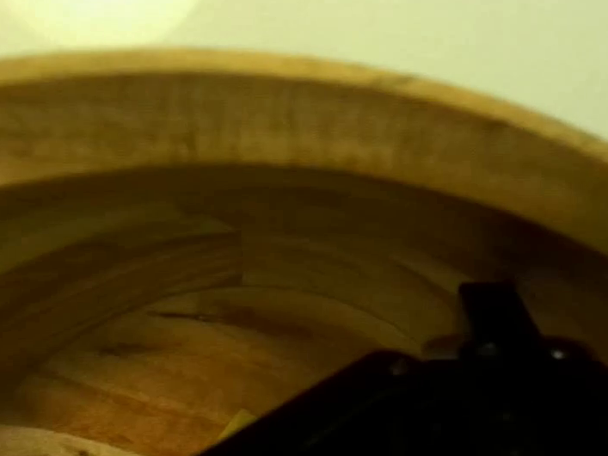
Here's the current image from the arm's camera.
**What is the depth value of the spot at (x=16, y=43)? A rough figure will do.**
22 cm

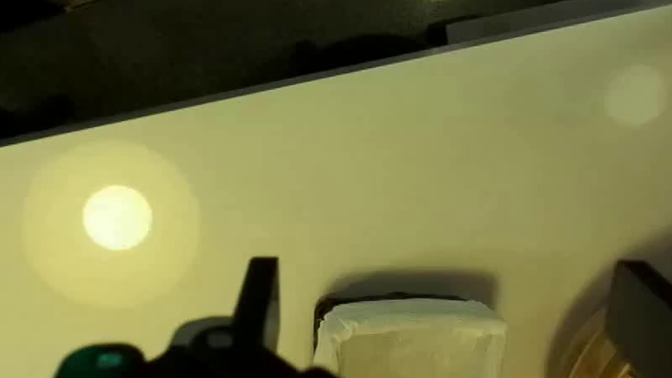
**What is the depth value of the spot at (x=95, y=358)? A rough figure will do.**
10 cm

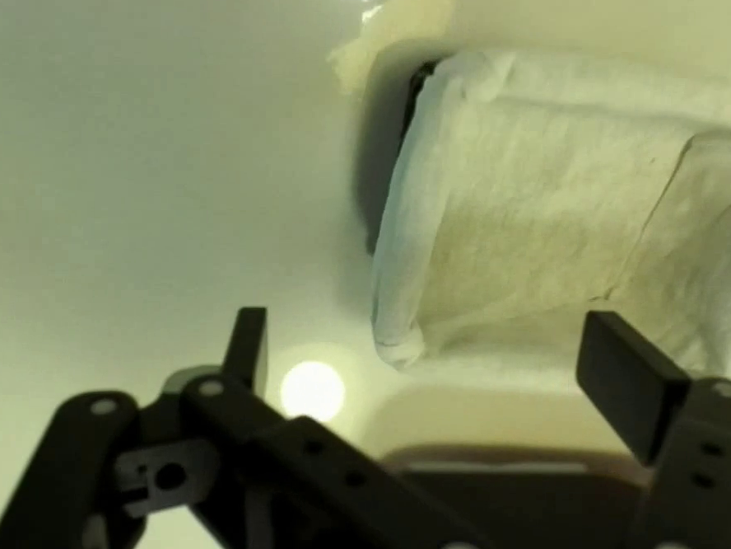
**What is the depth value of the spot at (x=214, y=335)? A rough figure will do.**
36 cm

